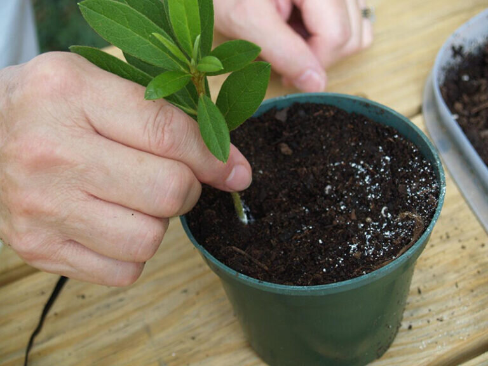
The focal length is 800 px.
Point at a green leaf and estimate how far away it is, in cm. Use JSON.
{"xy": [112, 64], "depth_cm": 45.3}
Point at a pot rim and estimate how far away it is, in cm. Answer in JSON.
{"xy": [359, 279], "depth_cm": 44.1}
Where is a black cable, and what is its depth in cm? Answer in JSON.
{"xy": [44, 314], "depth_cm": 57.1}
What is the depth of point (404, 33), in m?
0.734
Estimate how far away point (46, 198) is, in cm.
46.8
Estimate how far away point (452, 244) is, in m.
0.575
